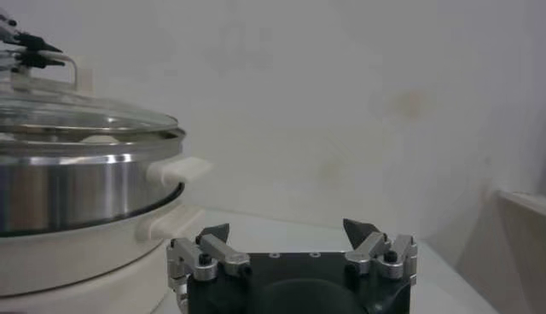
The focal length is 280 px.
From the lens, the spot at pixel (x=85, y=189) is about 9.5 in away.
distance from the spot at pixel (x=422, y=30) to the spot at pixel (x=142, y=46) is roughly 24.8 in
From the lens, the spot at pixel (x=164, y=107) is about 26.2 in away.
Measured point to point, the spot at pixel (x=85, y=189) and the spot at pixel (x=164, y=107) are 18.2 in apart.
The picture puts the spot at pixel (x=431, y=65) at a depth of 24.2 in.
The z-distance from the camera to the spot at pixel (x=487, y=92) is 24.4 in.
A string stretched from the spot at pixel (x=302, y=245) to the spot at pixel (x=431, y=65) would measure 19.0 in.
